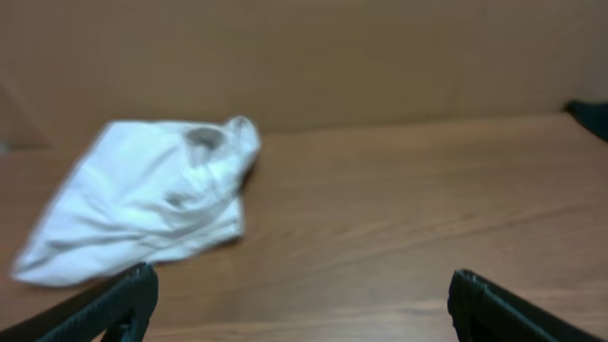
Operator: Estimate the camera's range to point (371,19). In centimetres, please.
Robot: 51.4 centimetres
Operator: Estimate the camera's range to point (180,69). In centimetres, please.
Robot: 53.2 centimetres
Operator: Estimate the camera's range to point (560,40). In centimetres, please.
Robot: 58.0 centimetres
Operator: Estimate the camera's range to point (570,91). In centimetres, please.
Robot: 65.9 centimetres
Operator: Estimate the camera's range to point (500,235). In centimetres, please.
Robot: 42.2 centimetres
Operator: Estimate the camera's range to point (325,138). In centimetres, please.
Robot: 60.8 centimetres
